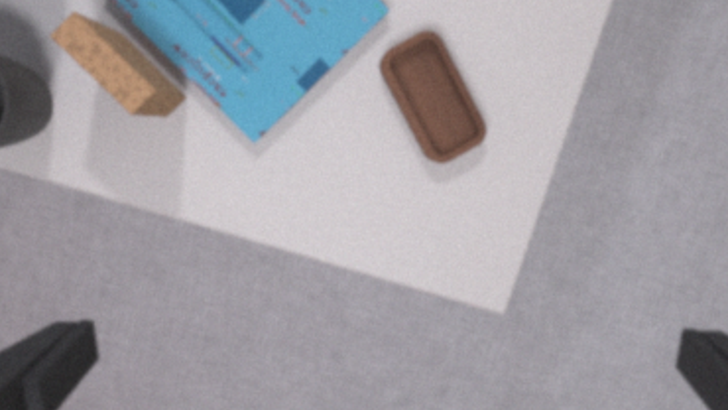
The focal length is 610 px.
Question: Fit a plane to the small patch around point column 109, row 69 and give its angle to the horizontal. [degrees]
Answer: 0

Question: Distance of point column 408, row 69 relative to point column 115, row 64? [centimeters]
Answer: 19.0

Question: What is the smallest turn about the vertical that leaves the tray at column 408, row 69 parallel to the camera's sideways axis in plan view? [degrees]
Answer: 61

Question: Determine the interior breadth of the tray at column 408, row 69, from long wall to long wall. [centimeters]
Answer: 3.6

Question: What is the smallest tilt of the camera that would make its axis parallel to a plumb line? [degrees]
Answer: 8

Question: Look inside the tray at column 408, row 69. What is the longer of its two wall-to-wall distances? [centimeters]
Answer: 7.7

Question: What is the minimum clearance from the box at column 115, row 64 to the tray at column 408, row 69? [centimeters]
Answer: 13.5

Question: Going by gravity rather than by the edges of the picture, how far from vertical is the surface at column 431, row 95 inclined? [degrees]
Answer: 90

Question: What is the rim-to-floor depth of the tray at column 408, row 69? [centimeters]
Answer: 1.0

